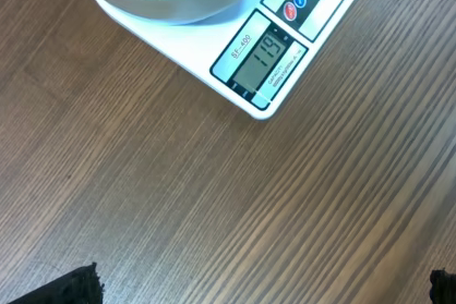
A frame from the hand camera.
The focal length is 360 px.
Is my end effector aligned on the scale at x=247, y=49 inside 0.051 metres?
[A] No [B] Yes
B
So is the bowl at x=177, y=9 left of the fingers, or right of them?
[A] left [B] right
A
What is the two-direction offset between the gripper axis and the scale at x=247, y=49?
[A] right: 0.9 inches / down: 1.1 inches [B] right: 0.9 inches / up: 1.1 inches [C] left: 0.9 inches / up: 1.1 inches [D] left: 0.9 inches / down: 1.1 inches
C
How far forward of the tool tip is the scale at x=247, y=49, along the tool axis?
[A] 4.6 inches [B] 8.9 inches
B
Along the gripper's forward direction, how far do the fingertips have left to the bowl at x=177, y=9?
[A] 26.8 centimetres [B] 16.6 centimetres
B
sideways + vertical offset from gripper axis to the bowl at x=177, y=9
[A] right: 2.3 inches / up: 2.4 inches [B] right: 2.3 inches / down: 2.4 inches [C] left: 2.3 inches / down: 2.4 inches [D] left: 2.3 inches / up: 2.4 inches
D
